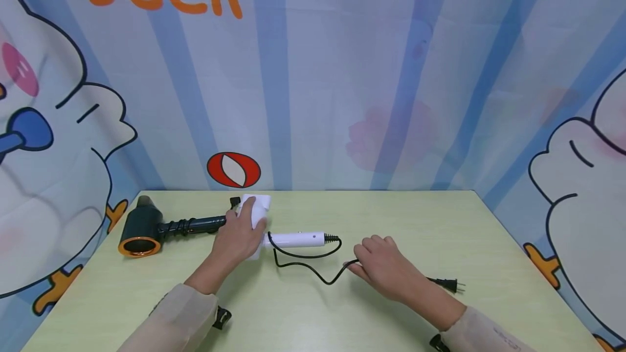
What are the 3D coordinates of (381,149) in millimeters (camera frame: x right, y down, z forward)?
(175, -76, 658)

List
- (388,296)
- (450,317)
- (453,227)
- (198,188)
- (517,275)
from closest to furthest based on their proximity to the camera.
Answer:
1. (450,317)
2. (388,296)
3. (517,275)
4. (453,227)
5. (198,188)

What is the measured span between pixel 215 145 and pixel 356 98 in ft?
1.176

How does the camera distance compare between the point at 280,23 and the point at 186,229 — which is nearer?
the point at 280,23

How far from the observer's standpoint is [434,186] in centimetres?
77.2

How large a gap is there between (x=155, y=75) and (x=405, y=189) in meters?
0.711

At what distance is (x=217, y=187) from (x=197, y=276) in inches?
14.36

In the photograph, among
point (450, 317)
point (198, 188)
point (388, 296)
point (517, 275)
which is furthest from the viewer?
point (198, 188)

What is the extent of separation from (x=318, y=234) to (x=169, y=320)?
0.923ft

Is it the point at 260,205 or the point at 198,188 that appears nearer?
the point at 260,205

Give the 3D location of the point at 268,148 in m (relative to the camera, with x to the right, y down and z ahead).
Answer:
(-0.116, -0.077, 0.644)

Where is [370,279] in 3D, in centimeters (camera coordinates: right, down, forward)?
(9.6, 19.4, 43.1)

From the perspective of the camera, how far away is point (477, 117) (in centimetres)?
60.6

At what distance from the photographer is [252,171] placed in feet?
2.269

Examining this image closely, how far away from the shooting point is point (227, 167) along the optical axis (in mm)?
676

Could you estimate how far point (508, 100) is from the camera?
57.2cm

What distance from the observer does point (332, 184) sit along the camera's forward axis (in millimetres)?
757

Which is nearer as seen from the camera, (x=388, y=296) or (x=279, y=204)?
(x=388, y=296)

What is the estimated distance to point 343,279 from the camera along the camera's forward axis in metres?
0.531

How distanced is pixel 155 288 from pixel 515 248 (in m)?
0.804

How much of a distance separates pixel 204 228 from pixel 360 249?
1.201ft

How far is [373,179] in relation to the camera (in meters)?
0.739

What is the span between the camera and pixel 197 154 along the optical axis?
2.116ft
